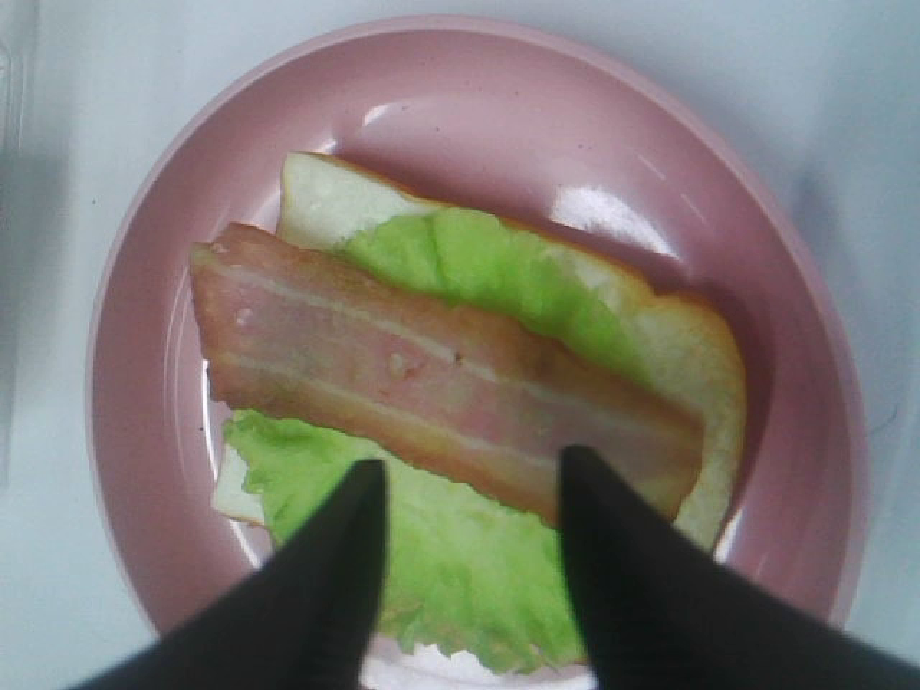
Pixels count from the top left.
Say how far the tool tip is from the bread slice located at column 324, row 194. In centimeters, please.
around 10.5cm
